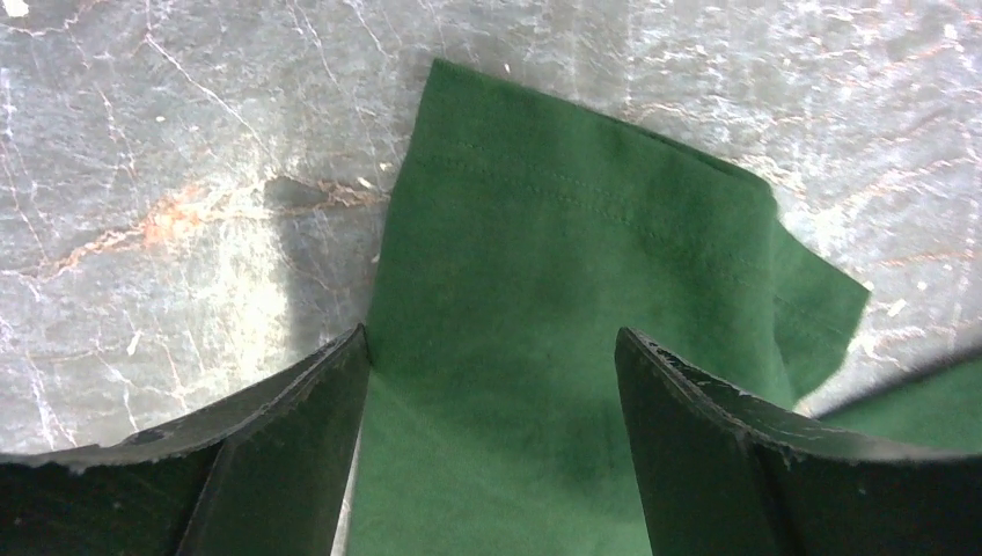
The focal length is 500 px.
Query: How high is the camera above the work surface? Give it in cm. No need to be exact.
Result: 15 centimeters
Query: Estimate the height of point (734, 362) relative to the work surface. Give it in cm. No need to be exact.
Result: 2 centimeters
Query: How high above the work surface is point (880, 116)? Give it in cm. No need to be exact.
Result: 0 centimeters
